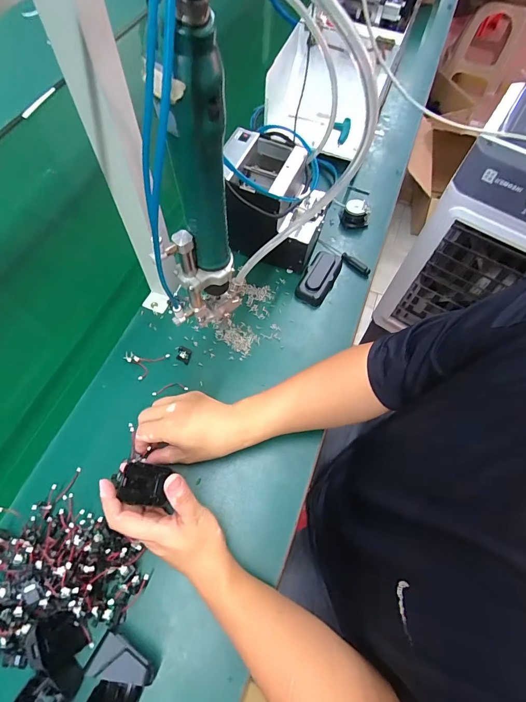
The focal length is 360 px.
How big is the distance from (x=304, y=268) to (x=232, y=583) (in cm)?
46.6

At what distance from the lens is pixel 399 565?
12.28 inches

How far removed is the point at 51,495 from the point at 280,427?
11.98 inches

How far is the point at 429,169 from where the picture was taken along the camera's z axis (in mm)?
1605

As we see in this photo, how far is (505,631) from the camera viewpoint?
0.21 m

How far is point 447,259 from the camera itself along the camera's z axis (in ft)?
2.42

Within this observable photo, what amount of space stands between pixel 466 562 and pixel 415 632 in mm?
76

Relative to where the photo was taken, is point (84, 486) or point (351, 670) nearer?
point (351, 670)

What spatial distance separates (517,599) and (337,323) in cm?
42.4

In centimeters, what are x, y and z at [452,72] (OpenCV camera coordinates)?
(107.6, -158.3, 202.1)

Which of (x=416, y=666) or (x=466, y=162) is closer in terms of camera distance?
(x=416, y=666)

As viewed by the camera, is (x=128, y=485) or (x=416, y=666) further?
(x=128, y=485)

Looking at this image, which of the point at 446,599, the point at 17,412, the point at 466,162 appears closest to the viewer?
the point at 446,599

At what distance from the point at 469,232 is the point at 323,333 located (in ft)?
1.18

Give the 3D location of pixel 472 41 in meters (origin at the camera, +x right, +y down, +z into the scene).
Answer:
(1.187, -1.748, 2.009)

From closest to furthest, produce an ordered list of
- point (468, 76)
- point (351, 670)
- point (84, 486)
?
point (351, 670)
point (84, 486)
point (468, 76)

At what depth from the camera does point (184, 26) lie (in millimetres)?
169

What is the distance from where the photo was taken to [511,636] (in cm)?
20.7

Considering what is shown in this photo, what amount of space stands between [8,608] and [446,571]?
1.484ft

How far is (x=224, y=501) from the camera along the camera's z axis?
0.47m

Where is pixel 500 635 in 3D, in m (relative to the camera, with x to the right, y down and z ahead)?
(0.142, 0.170, 0.212)

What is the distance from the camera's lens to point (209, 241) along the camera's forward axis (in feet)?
0.98

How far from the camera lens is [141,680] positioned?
0.36 metres
